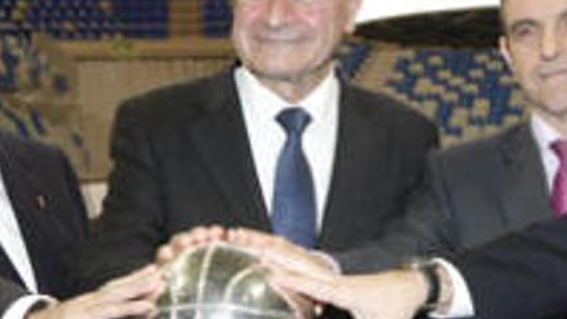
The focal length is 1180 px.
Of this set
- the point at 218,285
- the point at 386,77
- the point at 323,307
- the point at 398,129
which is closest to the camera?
the point at 218,285

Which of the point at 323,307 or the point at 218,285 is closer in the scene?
the point at 218,285

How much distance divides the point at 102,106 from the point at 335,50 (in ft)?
44.3

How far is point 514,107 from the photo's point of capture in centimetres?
1575

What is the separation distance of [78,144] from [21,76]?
1593mm

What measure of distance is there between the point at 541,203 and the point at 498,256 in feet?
0.67

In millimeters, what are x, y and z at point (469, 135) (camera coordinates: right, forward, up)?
(2403, 15361, 306)

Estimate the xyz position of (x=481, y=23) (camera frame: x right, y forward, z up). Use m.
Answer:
(1.63, 9.83, 1.12)

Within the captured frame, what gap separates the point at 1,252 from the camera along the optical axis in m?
2.20

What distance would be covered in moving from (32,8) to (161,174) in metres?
16.4

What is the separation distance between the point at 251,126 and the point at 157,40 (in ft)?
46.9

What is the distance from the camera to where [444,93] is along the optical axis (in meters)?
16.2

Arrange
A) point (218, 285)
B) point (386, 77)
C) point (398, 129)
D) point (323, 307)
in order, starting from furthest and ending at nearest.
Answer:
point (386, 77) → point (398, 129) → point (323, 307) → point (218, 285)

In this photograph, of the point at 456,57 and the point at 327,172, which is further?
the point at 456,57

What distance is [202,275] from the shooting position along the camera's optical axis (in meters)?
1.58

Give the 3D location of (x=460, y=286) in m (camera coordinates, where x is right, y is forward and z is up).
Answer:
(0.29, 1.98, -0.21)

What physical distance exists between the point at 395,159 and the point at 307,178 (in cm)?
20

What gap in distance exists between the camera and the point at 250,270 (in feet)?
5.30

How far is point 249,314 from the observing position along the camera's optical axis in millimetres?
1563

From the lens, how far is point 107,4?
18.6 meters

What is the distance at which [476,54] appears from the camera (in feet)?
53.8

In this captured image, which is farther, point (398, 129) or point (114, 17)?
point (114, 17)

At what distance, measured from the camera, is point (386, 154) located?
229 cm
